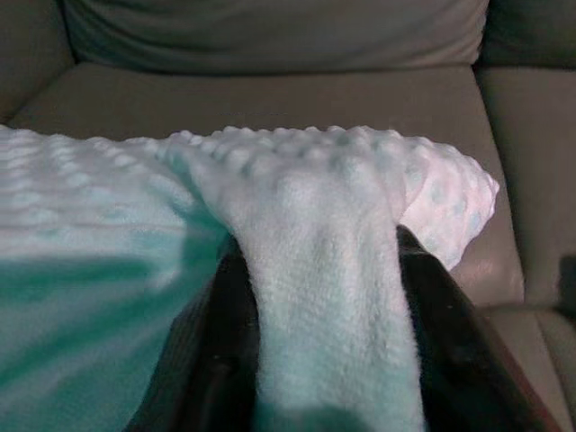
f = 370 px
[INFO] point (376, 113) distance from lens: 15 in
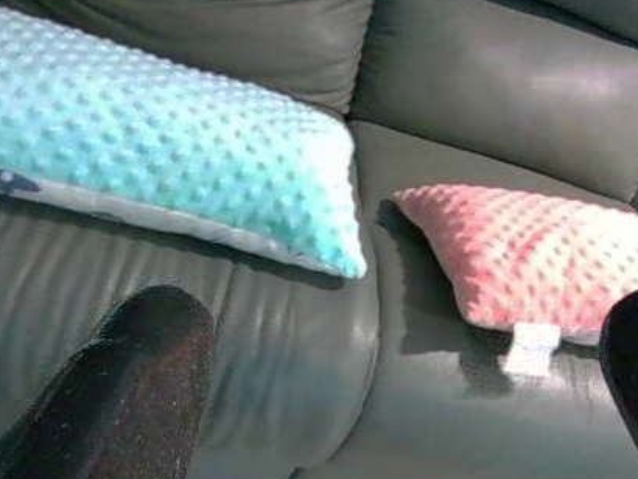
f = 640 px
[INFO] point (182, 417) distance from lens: 4 in
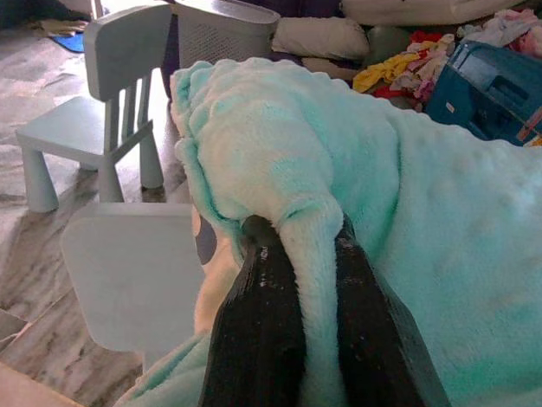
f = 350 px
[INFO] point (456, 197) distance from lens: 5 in
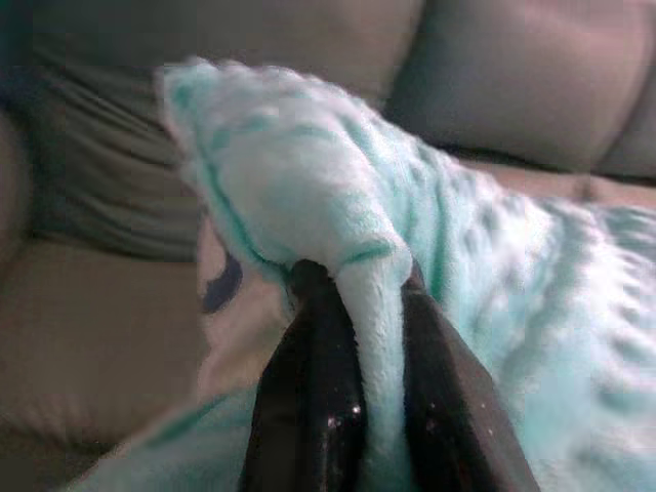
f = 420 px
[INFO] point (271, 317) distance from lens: 4 in
